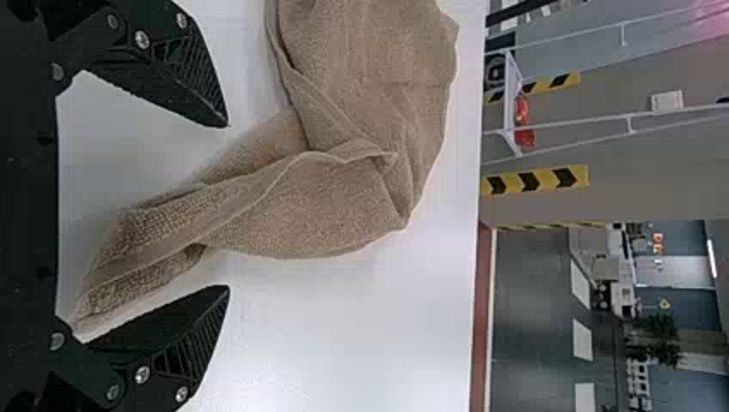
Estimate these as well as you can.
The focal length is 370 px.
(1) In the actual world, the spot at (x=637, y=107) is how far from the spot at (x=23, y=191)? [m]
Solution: 2.43
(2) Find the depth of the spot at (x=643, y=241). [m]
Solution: 10.11
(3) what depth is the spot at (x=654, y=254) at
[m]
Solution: 10.70
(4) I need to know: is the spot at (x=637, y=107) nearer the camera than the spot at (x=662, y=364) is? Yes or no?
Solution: Yes
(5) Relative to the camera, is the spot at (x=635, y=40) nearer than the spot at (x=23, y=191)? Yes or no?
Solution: No
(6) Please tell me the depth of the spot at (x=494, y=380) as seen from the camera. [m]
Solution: 2.87
